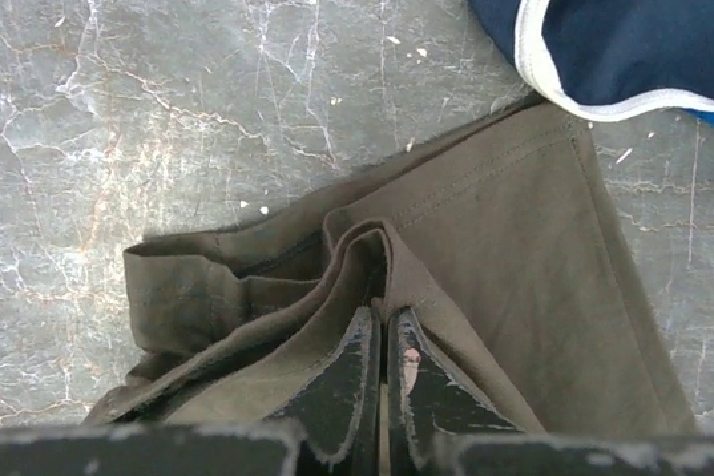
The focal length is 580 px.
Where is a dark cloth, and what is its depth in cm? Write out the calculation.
Pixel: (468, 234)
Opposite edges: (126, 255), (635, 269)
Span in the image = √((635 − 126)² + (269 − 255)²) = 509 px
Real span ≈ 18.8 cm
Distance from the camera = focal length × real span / span in the image = 580 × 18.8 / 509 = 21.4 cm
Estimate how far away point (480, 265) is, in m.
0.217
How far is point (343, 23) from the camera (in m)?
0.192
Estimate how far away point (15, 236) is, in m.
0.189
